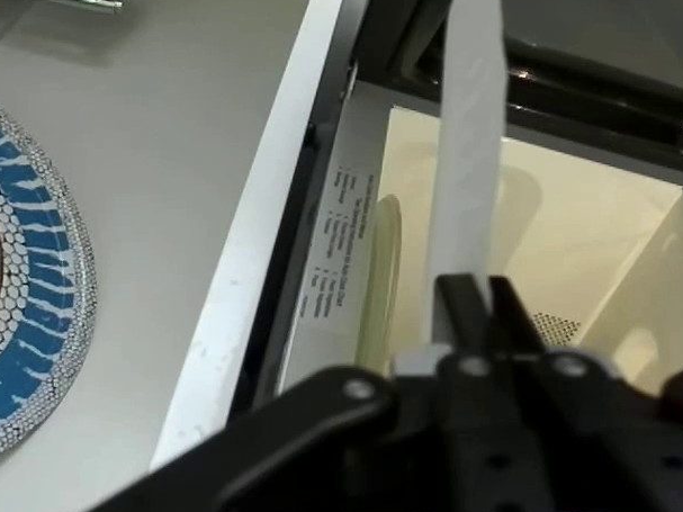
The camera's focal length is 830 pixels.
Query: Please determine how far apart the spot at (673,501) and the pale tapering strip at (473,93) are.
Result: 0.101 meters
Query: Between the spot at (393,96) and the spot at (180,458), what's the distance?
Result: 0.426 meters
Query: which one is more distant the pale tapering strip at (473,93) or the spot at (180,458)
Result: the pale tapering strip at (473,93)
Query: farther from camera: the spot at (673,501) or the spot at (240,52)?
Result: the spot at (240,52)
